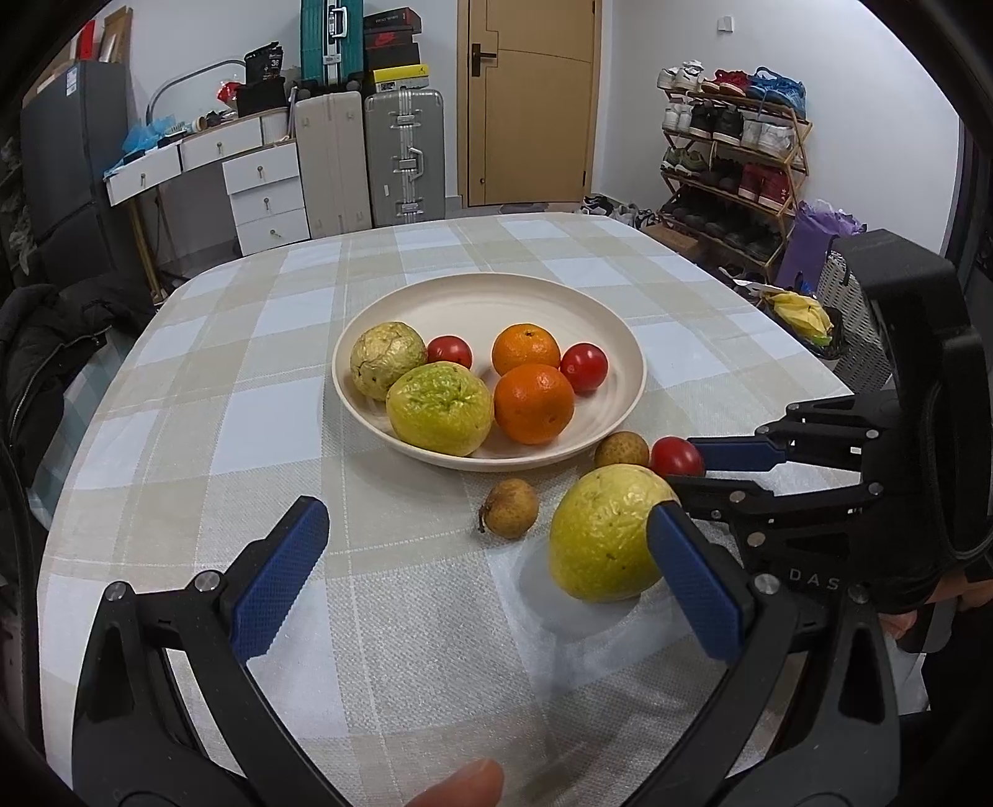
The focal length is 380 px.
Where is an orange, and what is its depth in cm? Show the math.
Position in the image: (532, 399)
Edge pixels: (534, 364), (534, 444)
Apparent size = 444 − 364 = 80 px
True size ≈ 4.8 cm
Depth = focal length × true size / apparent size = 380 × 4.8 / 80 = 22.8 cm
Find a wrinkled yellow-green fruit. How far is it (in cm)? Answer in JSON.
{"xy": [597, 547], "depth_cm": 13.5}
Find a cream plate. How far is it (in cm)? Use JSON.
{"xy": [473, 306], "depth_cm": 37.3}
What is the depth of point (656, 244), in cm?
57.7
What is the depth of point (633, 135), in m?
2.328
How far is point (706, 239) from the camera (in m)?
1.646
